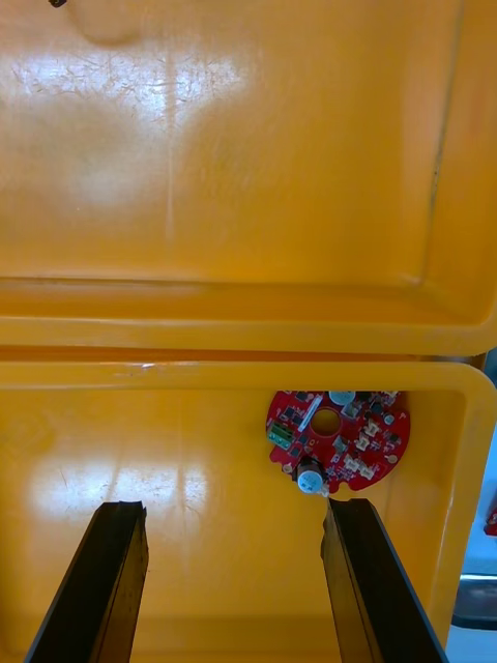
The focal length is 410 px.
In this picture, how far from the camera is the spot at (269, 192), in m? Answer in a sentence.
The picture puts the spot at (269, 192) at a depth of 0.233m.
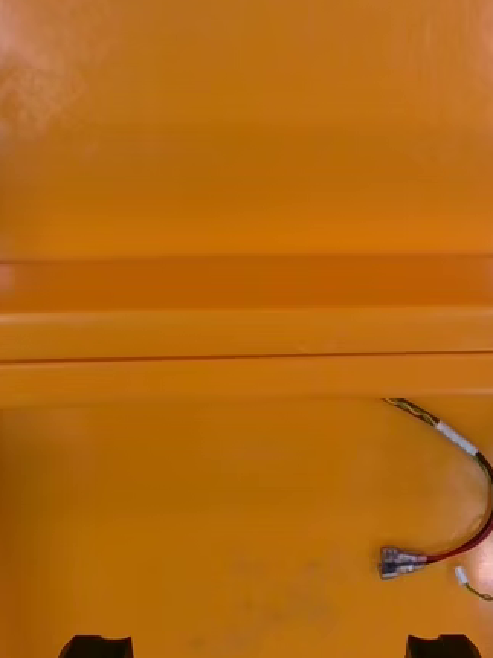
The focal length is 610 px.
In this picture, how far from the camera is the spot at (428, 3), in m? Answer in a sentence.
The picture puts the spot at (428, 3) at a depth of 0.218m.
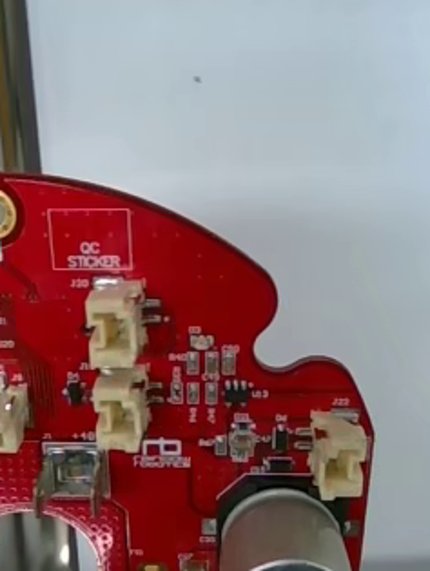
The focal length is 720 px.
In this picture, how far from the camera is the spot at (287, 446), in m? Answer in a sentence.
The picture puts the spot at (287, 446) at a depth of 0.096m.
